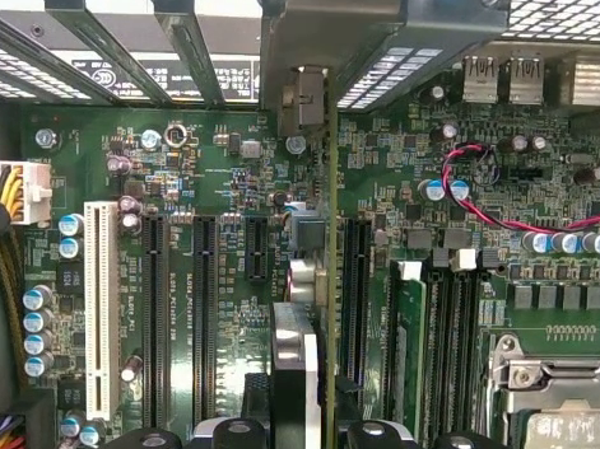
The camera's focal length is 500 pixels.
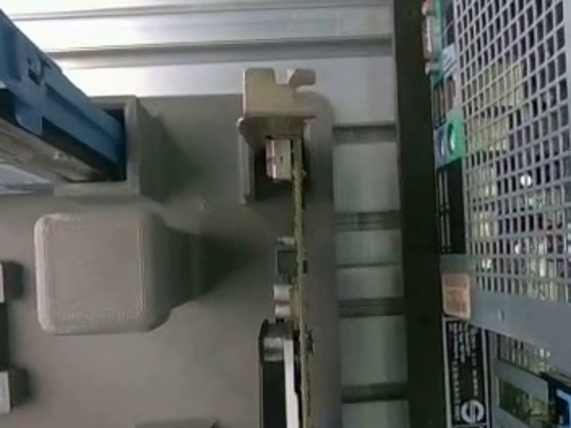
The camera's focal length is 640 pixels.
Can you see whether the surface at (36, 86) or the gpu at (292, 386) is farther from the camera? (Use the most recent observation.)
The gpu at (292, 386).
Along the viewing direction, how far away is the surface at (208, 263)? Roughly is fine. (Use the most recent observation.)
About 29 centimeters.
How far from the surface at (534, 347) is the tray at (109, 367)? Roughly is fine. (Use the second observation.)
About 19 centimeters.
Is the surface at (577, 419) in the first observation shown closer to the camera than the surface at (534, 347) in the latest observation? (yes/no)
No.
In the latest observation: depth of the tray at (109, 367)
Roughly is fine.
About 28 centimeters.
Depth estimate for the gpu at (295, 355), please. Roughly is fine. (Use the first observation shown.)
About 13 centimeters.
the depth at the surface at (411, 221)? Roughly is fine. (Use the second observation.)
About 28 centimeters.
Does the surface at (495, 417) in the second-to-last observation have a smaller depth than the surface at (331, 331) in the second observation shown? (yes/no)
Yes.
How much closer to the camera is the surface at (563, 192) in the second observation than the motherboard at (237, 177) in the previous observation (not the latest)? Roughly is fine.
5 centimeters.
